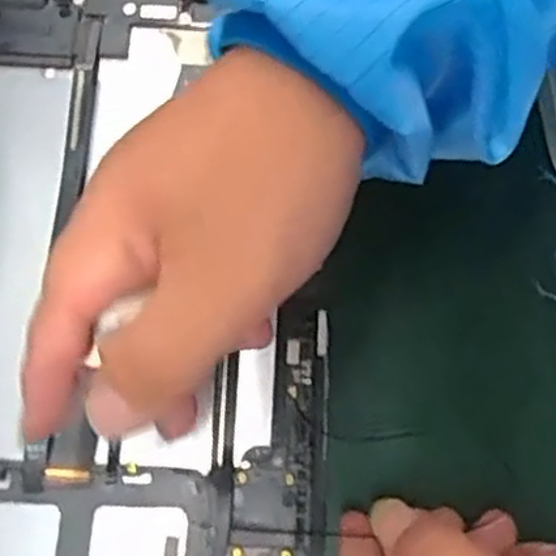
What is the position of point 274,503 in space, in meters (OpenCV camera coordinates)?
(-0.001, 0.068, 0.266)

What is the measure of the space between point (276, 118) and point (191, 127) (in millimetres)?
23

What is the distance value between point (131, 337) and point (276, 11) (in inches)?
3.37

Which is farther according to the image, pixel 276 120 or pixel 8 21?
pixel 8 21

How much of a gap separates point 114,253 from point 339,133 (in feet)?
0.21

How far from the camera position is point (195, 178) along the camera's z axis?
0.659 feet

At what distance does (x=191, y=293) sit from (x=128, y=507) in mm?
97

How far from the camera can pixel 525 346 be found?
305 millimetres

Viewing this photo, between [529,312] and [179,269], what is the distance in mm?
160

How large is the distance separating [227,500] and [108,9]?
182 mm

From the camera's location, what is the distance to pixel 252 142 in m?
0.20

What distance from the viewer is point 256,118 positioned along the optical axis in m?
0.20

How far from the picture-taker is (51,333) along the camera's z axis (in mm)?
210

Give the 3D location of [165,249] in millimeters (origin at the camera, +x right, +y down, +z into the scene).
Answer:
(-27, -7, 202)

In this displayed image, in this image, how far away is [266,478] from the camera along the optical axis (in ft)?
0.88

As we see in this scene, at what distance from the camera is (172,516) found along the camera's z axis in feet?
0.87

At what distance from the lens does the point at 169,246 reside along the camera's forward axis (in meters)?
0.20

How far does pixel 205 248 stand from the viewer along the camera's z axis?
20.0cm

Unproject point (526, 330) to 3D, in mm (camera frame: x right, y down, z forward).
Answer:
(92, 19, 306)
